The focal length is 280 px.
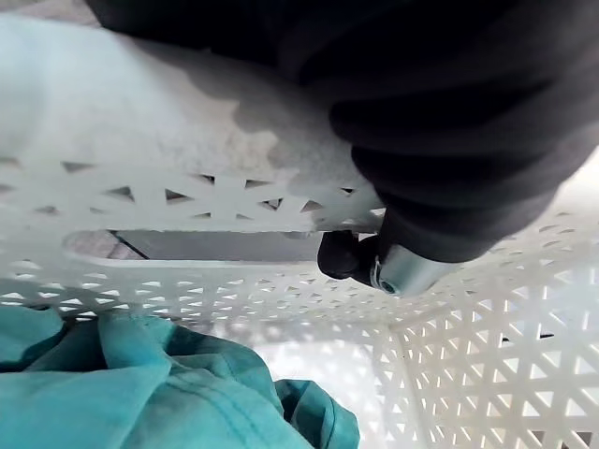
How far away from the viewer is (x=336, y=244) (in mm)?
104

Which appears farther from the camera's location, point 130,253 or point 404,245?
point 130,253

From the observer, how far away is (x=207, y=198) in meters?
0.07

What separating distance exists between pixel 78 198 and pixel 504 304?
20.2cm

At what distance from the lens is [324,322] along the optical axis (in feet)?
0.78

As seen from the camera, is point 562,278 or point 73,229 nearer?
point 73,229

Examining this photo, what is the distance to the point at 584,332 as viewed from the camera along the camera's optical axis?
12.5 cm

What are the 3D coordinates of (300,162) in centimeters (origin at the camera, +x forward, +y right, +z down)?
(6.2, -0.1, -1.6)

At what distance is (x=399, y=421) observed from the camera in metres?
0.24

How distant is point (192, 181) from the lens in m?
0.06

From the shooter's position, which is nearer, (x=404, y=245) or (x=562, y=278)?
(x=404, y=245)

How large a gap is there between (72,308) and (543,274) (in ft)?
0.75

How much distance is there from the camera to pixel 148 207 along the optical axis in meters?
0.07

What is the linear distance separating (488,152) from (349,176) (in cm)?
2.9

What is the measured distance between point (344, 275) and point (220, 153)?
0.07 meters

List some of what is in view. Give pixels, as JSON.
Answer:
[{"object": "teal garment", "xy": [140, 383]}]

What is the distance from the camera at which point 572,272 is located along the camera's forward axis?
0.13 meters

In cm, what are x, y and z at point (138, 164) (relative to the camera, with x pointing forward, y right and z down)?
(5.7, -3.4, -1.4)
